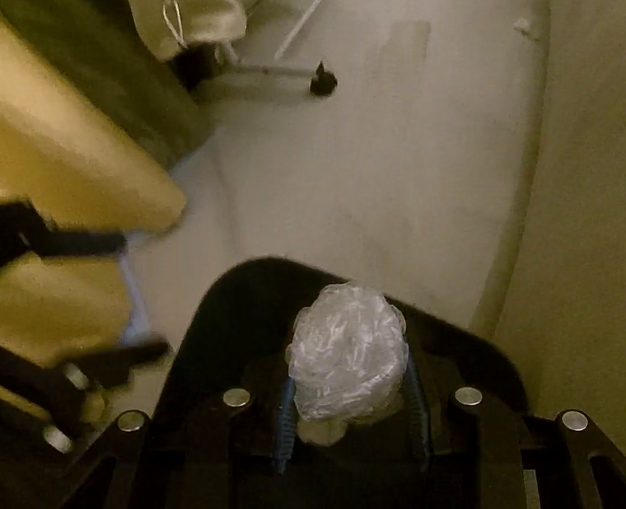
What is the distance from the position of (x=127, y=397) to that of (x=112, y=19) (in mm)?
631

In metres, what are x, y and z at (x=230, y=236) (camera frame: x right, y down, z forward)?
(-0.137, -0.028, 0.582)

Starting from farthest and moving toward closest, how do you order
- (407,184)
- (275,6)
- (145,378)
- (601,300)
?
(275,6)
(145,378)
(407,184)
(601,300)

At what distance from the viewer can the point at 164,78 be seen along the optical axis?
49.4 centimetres

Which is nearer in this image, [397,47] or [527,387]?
[527,387]

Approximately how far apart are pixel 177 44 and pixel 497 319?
51.4 centimetres

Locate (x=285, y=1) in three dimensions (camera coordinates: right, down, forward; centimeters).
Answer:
(-8.3, -61.1, 71.6)

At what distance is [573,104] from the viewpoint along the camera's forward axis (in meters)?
0.250

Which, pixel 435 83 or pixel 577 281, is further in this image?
pixel 435 83

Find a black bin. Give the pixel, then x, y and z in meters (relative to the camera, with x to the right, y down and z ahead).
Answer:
[212, 326], at (-0.066, 0.047, 0.225)

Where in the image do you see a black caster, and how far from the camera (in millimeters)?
(322, 83), 586 millimeters

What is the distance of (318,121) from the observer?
0.596m

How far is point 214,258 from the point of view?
581 mm

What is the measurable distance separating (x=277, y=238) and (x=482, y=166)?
0.333 meters

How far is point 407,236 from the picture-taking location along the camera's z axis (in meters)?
0.491

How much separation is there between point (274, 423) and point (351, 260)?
0.437 metres

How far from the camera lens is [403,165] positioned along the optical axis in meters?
0.524

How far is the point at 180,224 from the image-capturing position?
24.54 inches

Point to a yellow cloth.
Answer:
(31, 168)

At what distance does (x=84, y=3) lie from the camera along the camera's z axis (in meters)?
0.304
